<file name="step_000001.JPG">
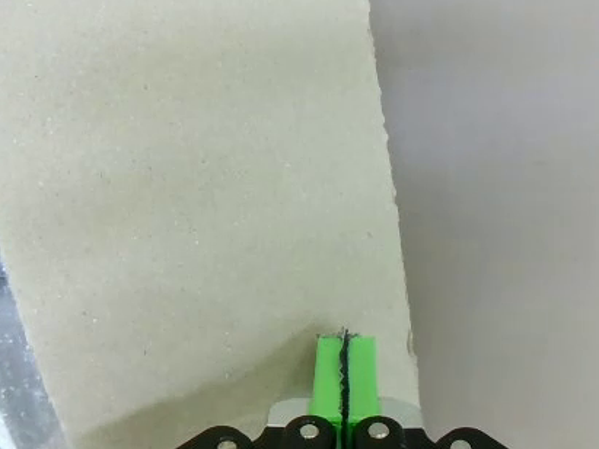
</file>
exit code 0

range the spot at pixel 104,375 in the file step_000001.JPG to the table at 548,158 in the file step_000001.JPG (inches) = 7.1
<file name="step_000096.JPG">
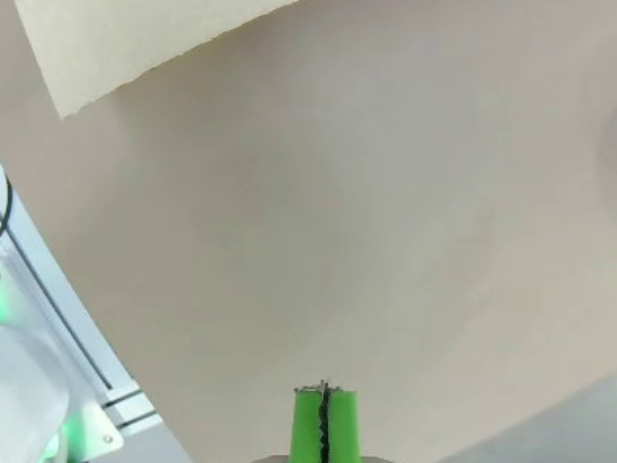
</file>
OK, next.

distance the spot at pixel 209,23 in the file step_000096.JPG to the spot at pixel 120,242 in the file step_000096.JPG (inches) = 7.8
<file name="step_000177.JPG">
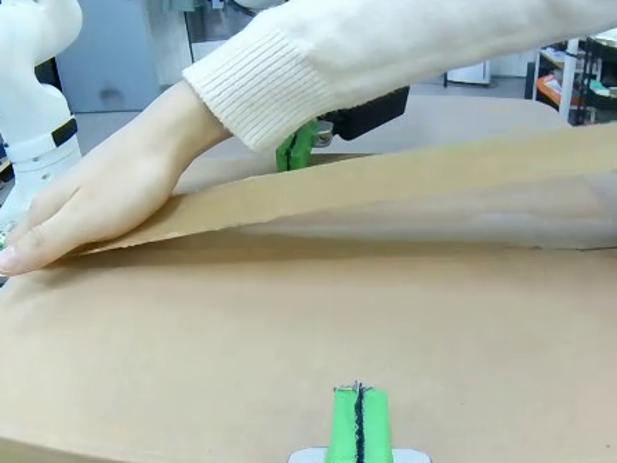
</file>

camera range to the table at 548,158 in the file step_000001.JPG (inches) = 7.8
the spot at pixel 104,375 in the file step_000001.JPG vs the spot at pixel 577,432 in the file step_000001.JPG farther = spot at pixel 577,432 in the file step_000001.JPG
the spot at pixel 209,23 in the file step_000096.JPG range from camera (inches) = 7.8
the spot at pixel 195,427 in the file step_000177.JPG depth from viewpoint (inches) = 6.5
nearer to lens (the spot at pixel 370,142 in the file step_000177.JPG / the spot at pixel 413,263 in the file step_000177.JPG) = spot at pixel 413,263 in the file step_000177.JPG
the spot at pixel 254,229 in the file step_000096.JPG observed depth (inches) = 14.4
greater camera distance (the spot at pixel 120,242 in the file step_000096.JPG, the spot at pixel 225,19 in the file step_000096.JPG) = spot at pixel 120,242 in the file step_000096.JPG
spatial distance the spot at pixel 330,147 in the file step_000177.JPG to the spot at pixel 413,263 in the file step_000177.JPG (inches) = 15.9
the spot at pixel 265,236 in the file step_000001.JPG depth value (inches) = 5.1
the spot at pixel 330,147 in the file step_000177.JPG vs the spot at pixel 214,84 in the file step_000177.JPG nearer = spot at pixel 214,84 in the file step_000177.JPG
